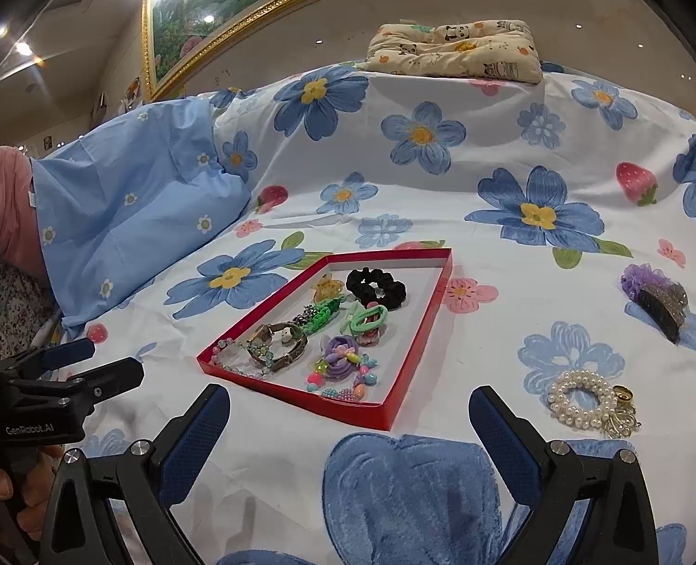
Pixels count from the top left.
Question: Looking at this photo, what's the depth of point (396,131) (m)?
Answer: 0.572

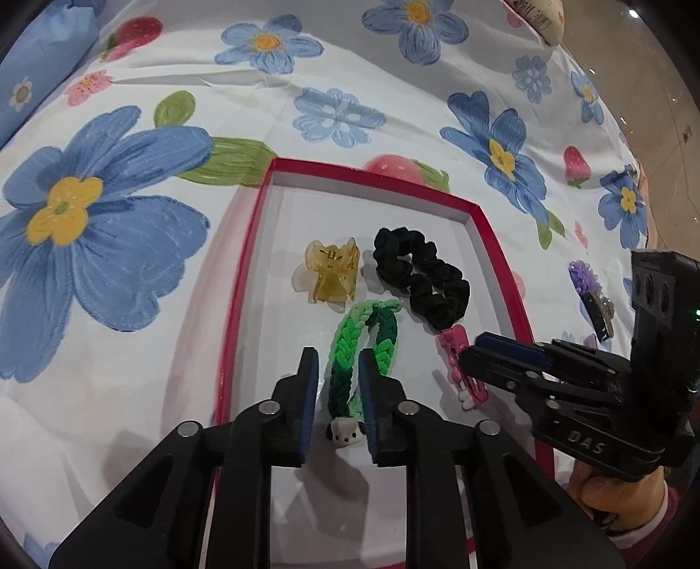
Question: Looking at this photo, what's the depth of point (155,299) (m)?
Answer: 0.135

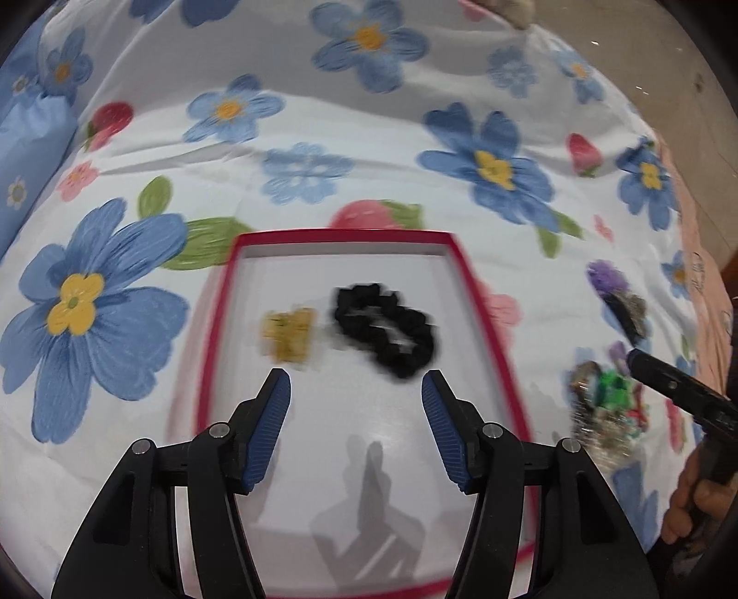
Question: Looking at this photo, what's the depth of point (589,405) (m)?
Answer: 0.196

